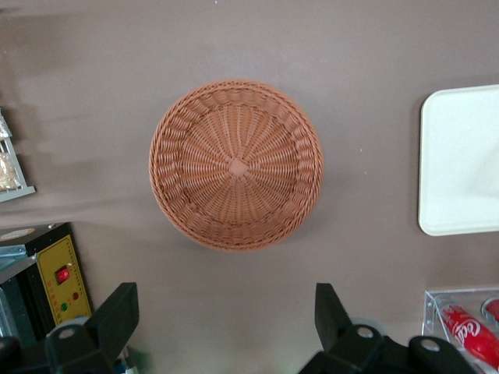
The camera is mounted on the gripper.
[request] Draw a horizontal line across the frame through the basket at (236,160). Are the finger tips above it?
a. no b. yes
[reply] a.
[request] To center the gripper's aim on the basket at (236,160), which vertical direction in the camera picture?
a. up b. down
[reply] a.
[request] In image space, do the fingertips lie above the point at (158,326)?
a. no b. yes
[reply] b.
